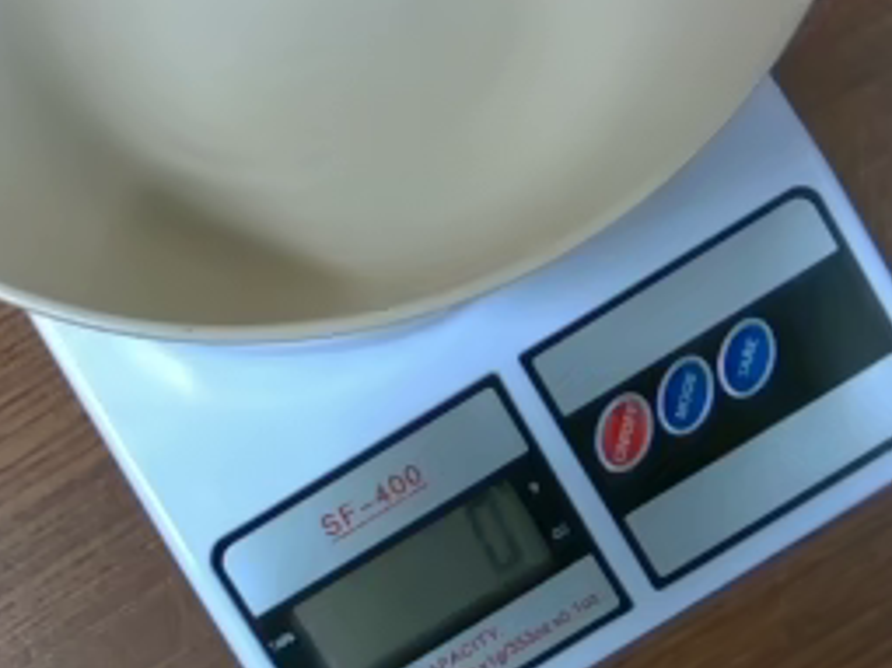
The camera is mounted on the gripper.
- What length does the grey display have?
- 2.0 in
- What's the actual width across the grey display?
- 0.7 in
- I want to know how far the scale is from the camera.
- 9.0 in
